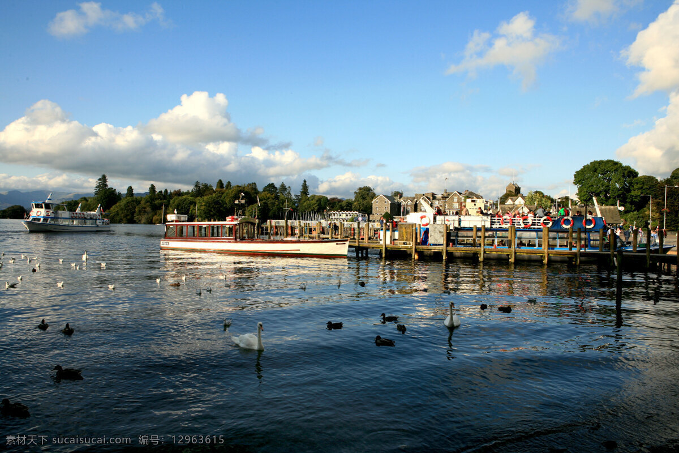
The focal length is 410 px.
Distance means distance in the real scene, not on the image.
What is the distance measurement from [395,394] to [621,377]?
20.9ft

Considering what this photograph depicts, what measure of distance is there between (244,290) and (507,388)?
56.1 feet

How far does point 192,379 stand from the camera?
34.3 feet

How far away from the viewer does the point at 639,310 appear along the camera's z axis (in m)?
19.9

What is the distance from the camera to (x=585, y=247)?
43812 millimetres

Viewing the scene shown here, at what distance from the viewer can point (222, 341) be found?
13742 millimetres

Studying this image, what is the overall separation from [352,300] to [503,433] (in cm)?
1361

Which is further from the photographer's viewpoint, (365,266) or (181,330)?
(365,266)

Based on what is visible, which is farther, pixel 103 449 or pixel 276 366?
pixel 276 366

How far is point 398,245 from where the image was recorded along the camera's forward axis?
46906 millimetres

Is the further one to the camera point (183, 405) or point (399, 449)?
point (183, 405)

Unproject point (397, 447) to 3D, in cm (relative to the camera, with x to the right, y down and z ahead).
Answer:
(108, 411, 764)

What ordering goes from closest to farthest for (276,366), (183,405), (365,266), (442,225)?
(183,405), (276,366), (365,266), (442,225)

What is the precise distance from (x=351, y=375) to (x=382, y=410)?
202cm

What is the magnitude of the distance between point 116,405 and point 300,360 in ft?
15.7

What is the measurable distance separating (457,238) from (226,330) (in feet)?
131

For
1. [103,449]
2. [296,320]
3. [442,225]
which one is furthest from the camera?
[442,225]

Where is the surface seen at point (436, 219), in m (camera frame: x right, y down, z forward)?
(11.64, -0.78, 49.25)

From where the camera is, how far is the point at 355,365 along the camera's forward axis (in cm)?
1171

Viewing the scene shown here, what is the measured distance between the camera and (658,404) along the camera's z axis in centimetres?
950

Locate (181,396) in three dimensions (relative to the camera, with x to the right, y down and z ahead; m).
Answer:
(-3.65, 3.92, 9.50)

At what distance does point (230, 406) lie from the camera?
29.7ft

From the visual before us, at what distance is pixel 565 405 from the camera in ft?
30.9
